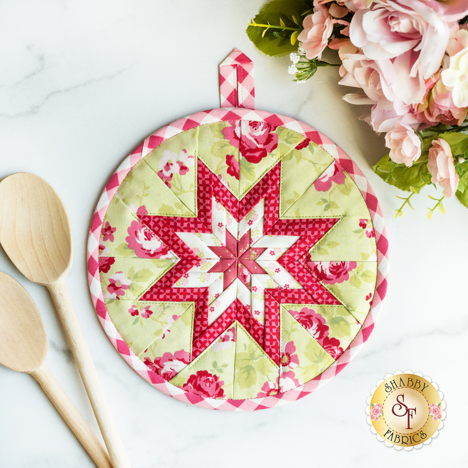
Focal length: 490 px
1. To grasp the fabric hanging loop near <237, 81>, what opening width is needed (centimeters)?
roughly 2.9 centimeters
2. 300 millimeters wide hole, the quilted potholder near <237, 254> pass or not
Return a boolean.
true
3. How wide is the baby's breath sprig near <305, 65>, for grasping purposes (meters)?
Approximately 0.028 meters.
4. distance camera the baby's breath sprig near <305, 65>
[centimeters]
Roughly 37.8 centimeters from the viewpoint.
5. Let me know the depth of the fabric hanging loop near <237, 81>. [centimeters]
40.2 centimeters or so.
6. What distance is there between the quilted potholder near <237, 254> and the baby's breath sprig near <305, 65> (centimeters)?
Looks like 15.8 centimeters.
